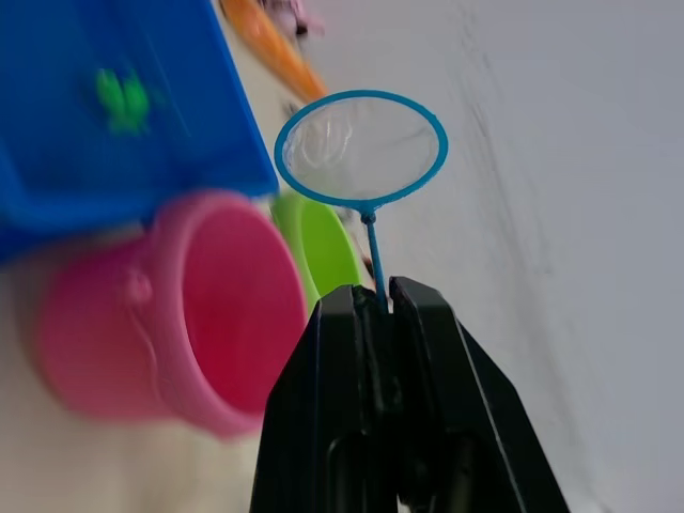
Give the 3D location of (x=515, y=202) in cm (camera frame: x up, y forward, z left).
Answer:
(8.9, 70.6, -29.3)

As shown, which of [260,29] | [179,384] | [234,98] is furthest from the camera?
[260,29]

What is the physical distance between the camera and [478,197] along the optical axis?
28.53 inches

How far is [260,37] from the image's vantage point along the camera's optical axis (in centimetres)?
54.1

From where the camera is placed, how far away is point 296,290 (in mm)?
233

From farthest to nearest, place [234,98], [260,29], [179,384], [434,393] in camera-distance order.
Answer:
[260,29], [234,98], [179,384], [434,393]

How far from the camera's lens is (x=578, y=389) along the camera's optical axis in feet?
2.367

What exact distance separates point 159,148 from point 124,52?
69 millimetres

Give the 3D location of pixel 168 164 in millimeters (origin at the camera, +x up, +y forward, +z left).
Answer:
(65, 295, 122)

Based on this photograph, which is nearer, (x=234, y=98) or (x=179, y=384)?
(x=179, y=384)

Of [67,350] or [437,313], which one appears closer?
[437,313]

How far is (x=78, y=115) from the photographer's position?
0.804 ft

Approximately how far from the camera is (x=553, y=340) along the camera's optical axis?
28.41 inches

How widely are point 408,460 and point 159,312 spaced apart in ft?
0.381

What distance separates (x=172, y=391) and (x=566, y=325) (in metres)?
0.715

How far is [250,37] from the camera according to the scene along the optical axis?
0.535 m

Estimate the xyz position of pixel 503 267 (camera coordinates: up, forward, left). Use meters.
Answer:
(-0.021, 0.727, -0.281)

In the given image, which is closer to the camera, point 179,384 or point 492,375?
point 492,375

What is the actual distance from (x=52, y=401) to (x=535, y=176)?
70.2cm

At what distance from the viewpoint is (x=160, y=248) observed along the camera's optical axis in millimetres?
162

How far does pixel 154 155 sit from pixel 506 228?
594 mm

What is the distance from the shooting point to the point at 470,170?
725mm

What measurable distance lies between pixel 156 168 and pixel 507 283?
61.6cm
